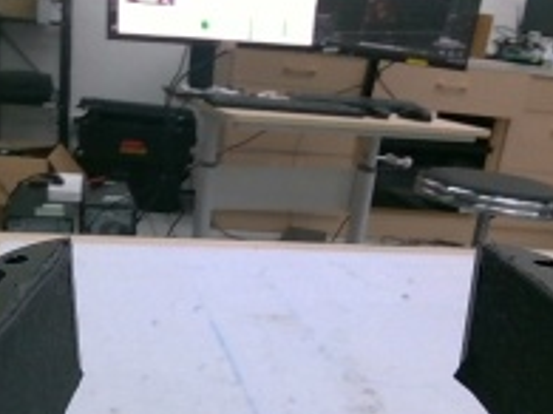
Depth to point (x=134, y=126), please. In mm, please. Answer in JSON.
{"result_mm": 2816}
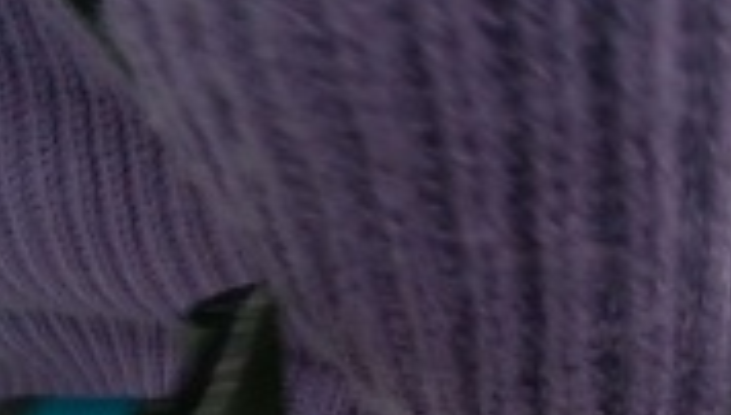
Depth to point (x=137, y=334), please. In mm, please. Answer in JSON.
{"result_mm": 174}
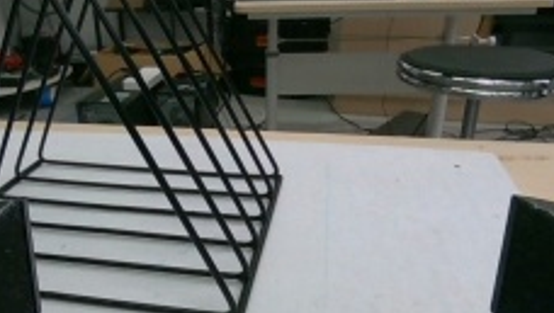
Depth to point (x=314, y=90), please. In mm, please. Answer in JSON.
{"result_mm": 1919}
